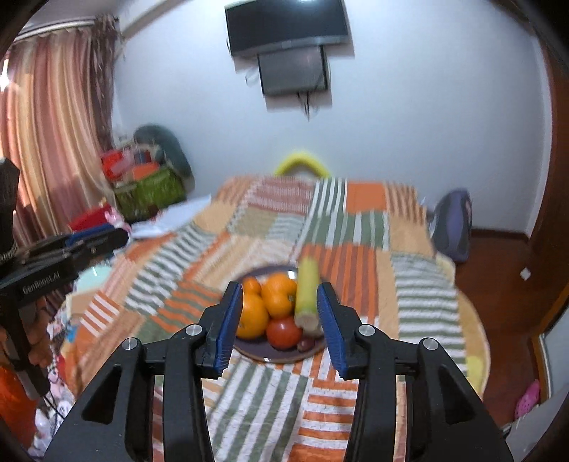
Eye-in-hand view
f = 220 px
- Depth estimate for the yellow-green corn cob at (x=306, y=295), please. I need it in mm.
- 284 mm
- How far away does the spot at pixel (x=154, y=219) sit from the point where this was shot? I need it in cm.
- 112.0 cm
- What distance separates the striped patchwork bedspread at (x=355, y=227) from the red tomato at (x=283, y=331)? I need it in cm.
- 31.8 cm
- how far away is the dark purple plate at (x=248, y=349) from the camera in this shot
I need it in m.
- 0.278 m
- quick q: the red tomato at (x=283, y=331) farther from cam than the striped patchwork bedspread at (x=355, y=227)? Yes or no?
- No
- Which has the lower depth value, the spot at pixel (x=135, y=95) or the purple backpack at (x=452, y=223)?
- The purple backpack at (x=452, y=223)
